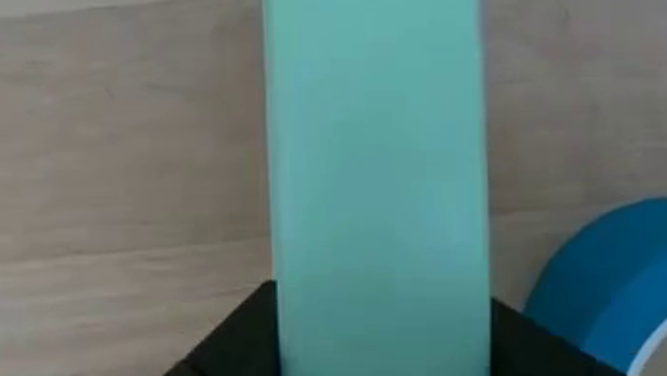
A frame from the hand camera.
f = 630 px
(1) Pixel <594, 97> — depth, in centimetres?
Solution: 12.2 centimetres, roughly.
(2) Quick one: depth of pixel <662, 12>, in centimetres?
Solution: Somewhere near 11.9 centimetres.
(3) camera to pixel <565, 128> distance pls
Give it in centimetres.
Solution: It's about 12.3 centimetres away.
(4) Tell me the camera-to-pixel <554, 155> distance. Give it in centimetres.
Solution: Estimated at 12.4 centimetres.
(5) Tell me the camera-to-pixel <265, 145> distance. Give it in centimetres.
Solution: 12.1 centimetres from the camera.
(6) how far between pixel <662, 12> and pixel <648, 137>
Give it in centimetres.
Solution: Around 2.4 centimetres, point to point.
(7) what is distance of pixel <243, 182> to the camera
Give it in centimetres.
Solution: About 12.2 centimetres.
